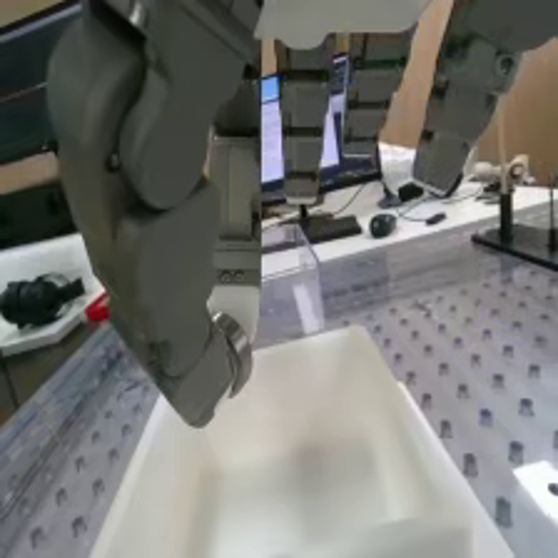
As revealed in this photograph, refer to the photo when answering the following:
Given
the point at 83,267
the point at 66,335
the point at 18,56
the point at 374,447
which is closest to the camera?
the point at 374,447

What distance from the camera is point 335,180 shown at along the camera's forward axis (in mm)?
1121

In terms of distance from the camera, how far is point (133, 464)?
0.134 metres

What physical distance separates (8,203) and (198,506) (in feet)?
4.027

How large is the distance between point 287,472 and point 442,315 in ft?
0.650

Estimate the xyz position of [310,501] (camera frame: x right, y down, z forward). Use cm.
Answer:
(1.4, 8.5, 17.0)

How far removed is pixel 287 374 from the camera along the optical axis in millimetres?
192

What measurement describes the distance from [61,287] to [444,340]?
0.983 m

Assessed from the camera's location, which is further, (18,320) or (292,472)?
(18,320)

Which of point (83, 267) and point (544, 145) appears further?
point (544, 145)

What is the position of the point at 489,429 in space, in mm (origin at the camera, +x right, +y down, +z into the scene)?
(115, 64, 188)

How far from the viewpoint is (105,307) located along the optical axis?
30.14 inches

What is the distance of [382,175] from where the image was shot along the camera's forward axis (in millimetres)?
1109

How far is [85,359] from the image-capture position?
40.2cm

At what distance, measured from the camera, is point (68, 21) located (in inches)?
43.22

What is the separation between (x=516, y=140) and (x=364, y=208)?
2.269 meters

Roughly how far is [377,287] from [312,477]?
9.86 inches

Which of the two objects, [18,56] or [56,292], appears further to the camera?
[18,56]

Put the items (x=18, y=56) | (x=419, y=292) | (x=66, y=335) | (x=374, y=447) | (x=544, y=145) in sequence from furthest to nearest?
(x=544, y=145), (x=18, y=56), (x=66, y=335), (x=419, y=292), (x=374, y=447)

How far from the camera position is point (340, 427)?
0.193 meters

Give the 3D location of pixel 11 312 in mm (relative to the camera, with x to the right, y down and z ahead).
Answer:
(-681, 66, 850)

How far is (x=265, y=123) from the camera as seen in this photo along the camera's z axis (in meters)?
1.128

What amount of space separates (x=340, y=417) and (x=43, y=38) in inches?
55.00
